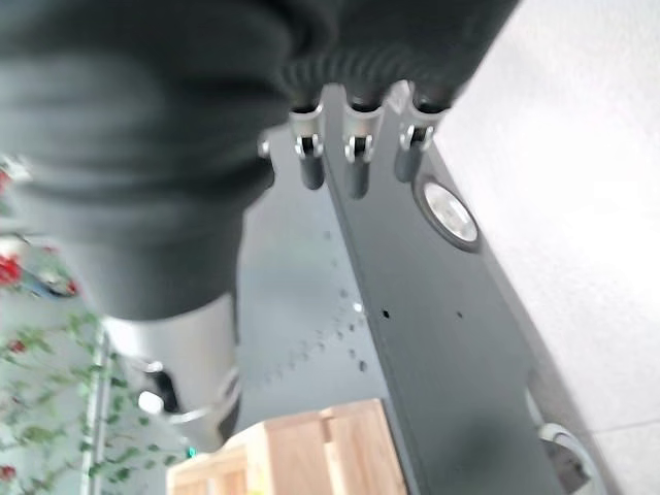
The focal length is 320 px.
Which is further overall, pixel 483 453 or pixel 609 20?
pixel 609 20

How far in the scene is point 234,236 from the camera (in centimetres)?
6.9

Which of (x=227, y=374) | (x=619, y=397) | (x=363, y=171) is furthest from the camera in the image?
(x=619, y=397)

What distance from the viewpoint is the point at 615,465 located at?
0.48m

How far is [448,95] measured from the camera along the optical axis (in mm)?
109

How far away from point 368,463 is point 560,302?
0.49 metres

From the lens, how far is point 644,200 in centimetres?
48.9

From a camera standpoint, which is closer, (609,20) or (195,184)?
(195,184)

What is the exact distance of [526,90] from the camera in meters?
0.65

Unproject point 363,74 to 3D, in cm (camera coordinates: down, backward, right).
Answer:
(-4.8, -8.4, 1.3)

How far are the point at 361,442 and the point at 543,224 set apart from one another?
546mm

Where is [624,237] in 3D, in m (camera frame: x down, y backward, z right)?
(-0.039, -0.505, 0.482)

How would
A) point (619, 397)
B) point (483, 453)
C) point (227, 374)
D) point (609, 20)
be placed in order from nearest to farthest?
point (227, 374) < point (483, 453) < point (619, 397) < point (609, 20)

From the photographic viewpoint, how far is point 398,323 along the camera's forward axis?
375 millimetres

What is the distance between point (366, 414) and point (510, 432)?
22.6 centimetres

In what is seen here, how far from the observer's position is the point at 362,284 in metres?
0.37

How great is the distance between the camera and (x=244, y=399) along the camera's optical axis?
1.802 ft

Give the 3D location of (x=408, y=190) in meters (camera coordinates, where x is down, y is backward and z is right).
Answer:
(-0.134, -0.601, 0.174)

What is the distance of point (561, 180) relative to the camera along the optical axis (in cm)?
58.6

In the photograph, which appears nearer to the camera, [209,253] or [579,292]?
[209,253]

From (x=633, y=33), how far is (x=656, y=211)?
0.30 metres

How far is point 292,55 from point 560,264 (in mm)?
673
